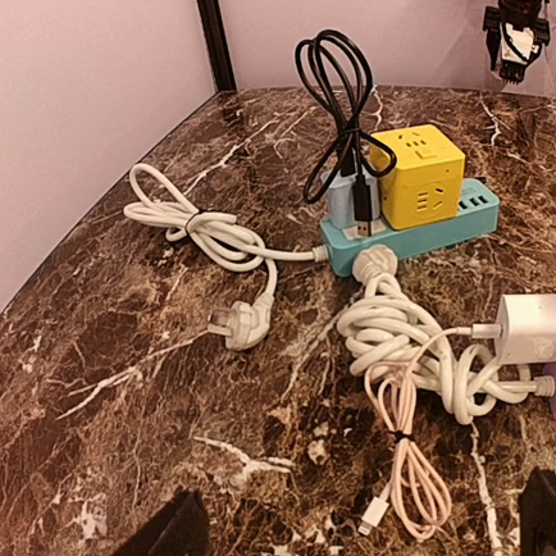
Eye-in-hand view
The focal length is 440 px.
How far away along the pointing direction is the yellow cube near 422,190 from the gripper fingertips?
26.3 cm
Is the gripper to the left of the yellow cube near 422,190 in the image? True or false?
true
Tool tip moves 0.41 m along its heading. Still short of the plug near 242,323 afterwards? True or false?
false
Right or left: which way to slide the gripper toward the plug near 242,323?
left
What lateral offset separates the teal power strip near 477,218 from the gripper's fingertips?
right by 11.8 cm
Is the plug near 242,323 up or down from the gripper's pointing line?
down
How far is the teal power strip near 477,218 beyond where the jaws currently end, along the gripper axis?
29.7 cm
